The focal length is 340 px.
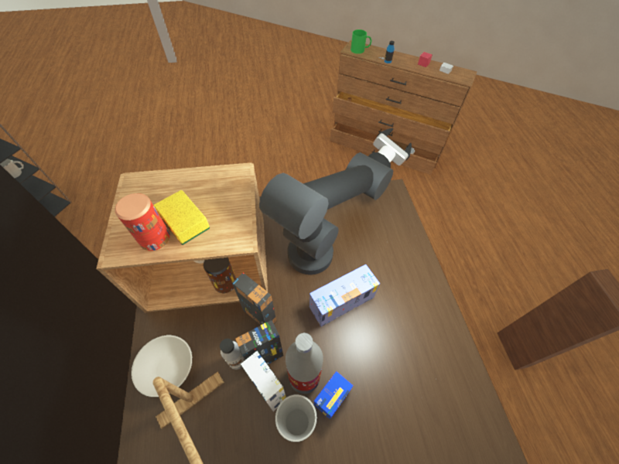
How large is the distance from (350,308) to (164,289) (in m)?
0.522

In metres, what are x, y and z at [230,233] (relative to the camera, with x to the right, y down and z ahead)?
(-0.177, 0.004, 0.756)

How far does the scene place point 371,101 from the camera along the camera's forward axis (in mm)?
2461

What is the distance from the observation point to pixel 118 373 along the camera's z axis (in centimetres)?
134.7

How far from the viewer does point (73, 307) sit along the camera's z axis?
43.99 inches

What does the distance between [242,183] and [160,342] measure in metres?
0.448

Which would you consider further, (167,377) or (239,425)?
(167,377)

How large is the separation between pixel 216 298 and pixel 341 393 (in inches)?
16.33

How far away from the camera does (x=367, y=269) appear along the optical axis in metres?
0.893

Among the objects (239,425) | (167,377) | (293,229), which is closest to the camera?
(293,229)

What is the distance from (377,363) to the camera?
847 millimetres

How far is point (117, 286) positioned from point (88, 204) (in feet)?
6.252

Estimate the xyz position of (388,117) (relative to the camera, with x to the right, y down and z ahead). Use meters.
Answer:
(0.543, -0.781, 2.293)

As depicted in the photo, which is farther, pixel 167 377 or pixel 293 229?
pixel 167 377

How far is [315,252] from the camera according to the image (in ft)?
2.846

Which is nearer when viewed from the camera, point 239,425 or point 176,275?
point 239,425

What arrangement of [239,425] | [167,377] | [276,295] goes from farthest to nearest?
[276,295] > [167,377] > [239,425]

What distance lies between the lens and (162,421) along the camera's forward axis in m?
0.760

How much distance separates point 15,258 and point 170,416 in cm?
68.1

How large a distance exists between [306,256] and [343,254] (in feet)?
0.445

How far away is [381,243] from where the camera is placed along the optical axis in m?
1.048

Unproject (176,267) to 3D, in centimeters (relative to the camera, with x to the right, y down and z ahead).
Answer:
(-39.0, 10.3, 98.5)

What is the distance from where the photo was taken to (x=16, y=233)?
0.913 metres
